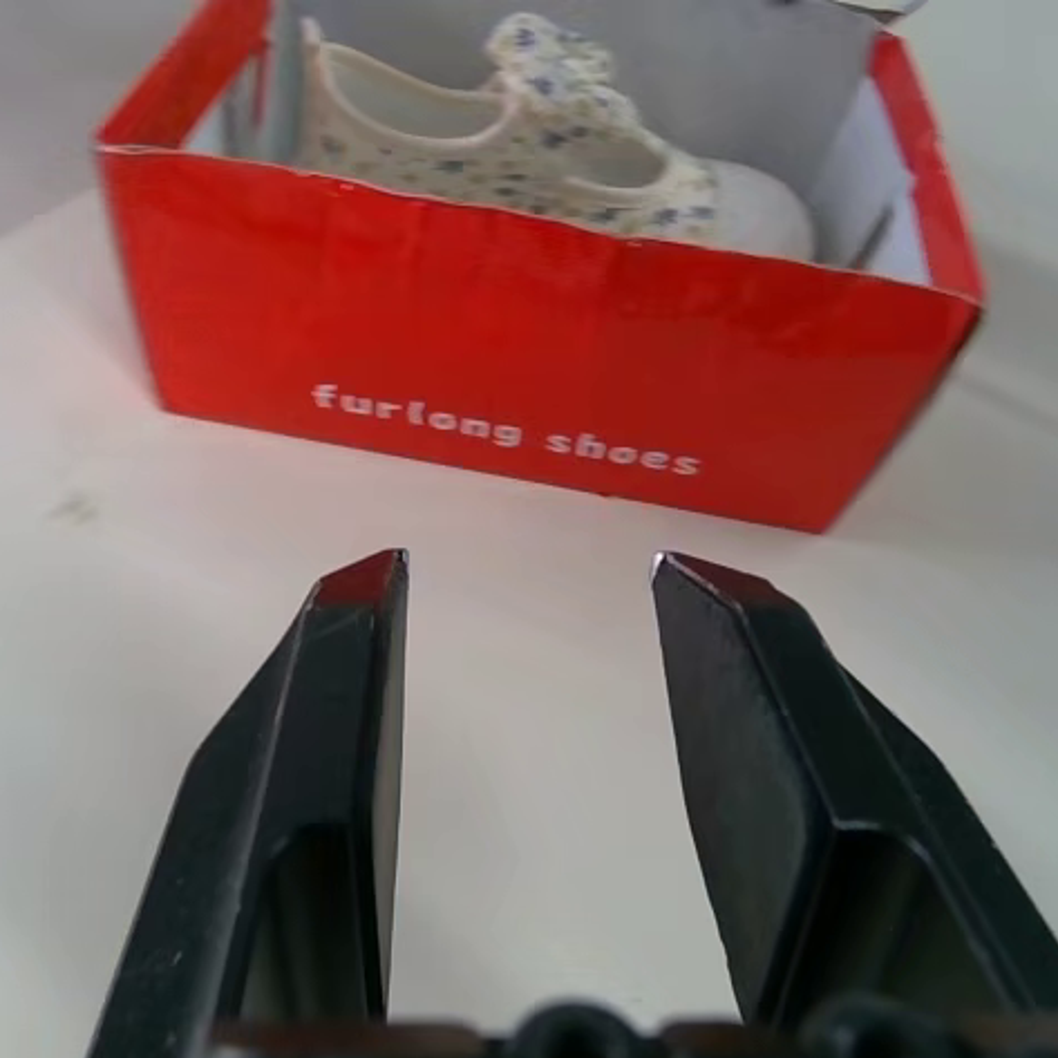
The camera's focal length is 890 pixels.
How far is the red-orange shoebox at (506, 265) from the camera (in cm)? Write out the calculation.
True size ≈ 20.1 cm
Opposite edges: (126, 265), (976, 265)
Apparent size = 976 − 126 = 850 px
Distance from the camera = focal length × true size / apparent size = 890 × 20.1 / 850 = 21.0 cm
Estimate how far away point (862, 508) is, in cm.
25.7
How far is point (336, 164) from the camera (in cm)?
28.1
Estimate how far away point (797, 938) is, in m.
0.066
